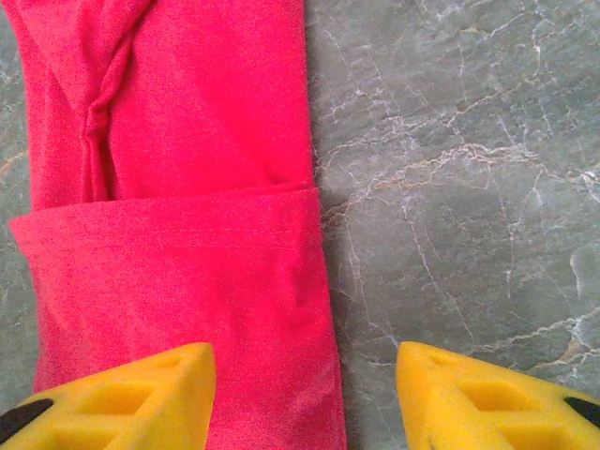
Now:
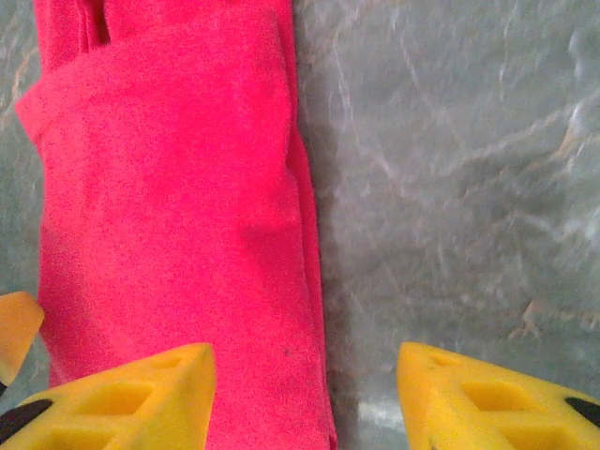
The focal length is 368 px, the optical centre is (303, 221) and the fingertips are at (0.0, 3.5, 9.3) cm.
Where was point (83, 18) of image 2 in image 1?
[87, 153]
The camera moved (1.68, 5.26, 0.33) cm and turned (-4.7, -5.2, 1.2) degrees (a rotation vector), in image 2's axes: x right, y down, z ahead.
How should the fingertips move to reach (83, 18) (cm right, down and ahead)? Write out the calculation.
Same point in image 1: (87, 153)
Lens distortion: small
Corrected for the turn = (87, 153) rotated by (4.7, 5.2, -1.2) degrees = (125, 129)
Disparity in y = 129 - 18 = 111 px
Pixels from centre = 129 - 221 = -92 px
Depth = (focal length * move down - pixels from centre * move ahead) / disparity = (368 * 5.26 - (-92) * 0.33) / 111 = (1935.68 - (-30.36)) / 111 = 1966.04 / 111 = 17.7 cm
Right of the camera: about -10.7 cm
Down from the camera: about -9.9 cm
From the fingertips = (right, down, depth) - fingertips = (-10.7, -9.9, 17.7) - (0.0, 3.5, 9.3) = (-10.7, -13.4, 8.4) cm
Is that point where the fingertips would close? no
